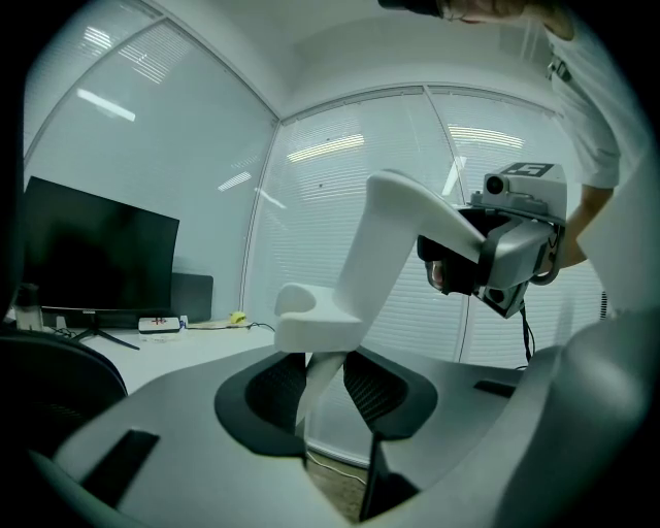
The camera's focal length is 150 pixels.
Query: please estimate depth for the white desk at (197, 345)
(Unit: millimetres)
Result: About 428 millimetres from the camera.
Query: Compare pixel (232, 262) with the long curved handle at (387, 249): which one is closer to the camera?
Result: It's the long curved handle at (387, 249).
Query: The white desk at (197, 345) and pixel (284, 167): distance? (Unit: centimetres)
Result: Around 107.3 centimetres, point to point.
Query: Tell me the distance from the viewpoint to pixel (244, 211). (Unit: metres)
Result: It's roughly 0.887 metres from the lens.
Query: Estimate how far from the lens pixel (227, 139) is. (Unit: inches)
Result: Estimated at 26.3 inches.
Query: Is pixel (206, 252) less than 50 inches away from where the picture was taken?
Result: Yes.
